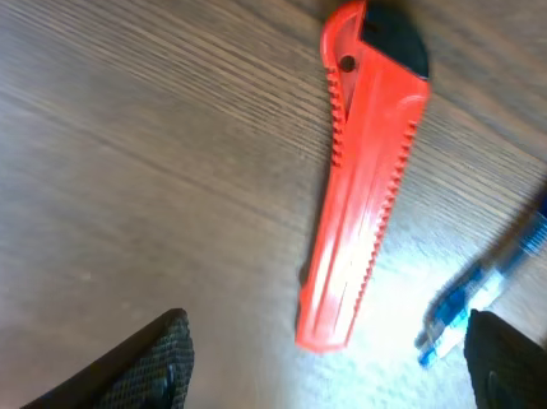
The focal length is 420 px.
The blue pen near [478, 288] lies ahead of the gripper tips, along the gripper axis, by 70 millimetres.
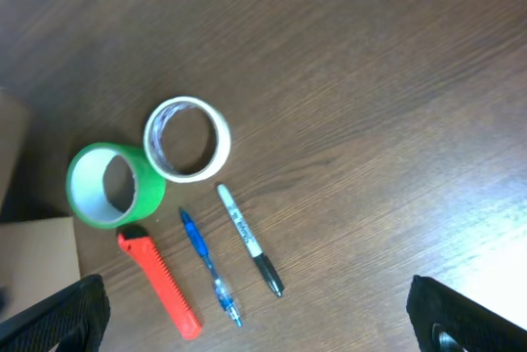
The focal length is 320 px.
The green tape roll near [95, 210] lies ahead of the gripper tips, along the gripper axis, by 228 millimetres.
